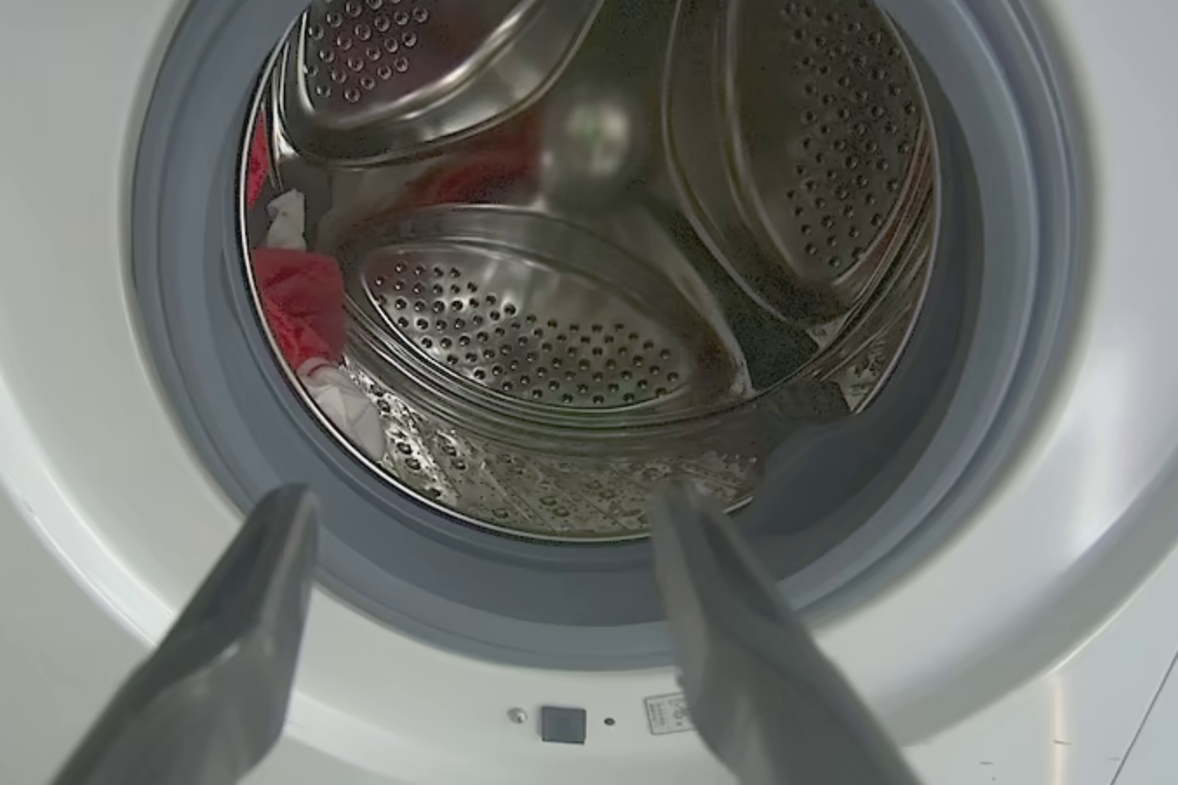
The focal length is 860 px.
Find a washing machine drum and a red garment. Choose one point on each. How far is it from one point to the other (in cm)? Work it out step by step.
Washing machine drum: at (625, 241), depth ≈ 69.4 cm
Red garment: at (301, 279), depth ≈ 59.2 cm
Offset across the image ≈ 24.4 cm
Depth offset = 69.4 − 59.2 = 10.2 cm
Total distance = √(offset across the image² + depth offset²) = √(24.4² + 10.2²) = 26.4 cm
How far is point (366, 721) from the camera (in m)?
0.433
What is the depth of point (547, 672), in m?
0.405
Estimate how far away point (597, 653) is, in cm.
38.8
